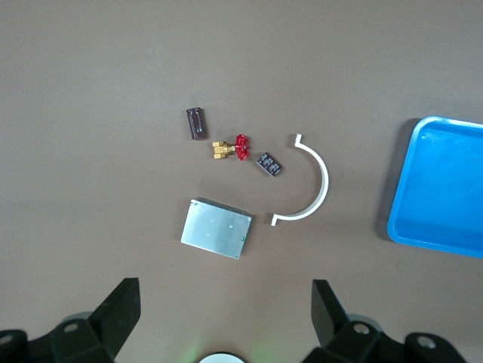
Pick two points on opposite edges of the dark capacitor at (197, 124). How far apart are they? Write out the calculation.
Real size ≈ 6.4 cm
Edge pixels: (194, 108), (200, 140)
Apparent size = sqrt((200 - 194)^2 + (140 - 108)^2) = 33 px
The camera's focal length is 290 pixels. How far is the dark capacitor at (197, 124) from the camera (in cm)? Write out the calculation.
Distance = focal length * real size / apparent size = 290 * 6.4 / 33 = 56.2 cm
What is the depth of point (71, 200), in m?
0.66
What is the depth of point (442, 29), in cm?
56.0
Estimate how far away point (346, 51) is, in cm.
57.6
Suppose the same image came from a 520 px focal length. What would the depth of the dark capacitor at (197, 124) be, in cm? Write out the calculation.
Distance = focal length * real size / apparent size = 520 * 6.4 / 33 = 100.8 cm
